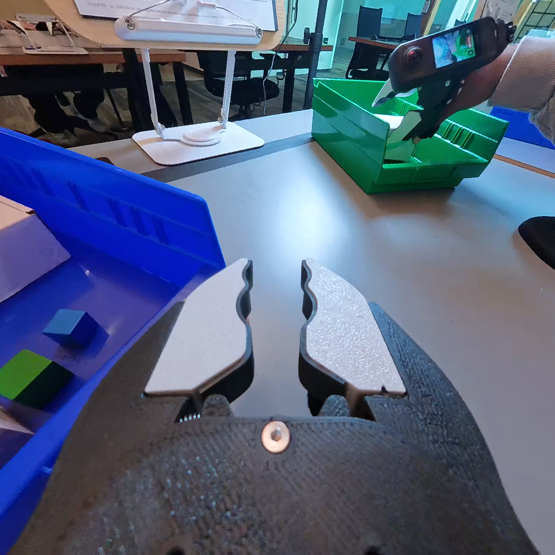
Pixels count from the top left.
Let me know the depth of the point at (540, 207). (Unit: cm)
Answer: About 39.5 cm.
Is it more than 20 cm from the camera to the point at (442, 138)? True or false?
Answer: True.
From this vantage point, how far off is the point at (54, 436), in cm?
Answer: About 10.7 cm.
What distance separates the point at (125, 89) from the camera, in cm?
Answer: About 268.2 cm.
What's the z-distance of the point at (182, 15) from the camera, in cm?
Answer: About 32.0 cm.
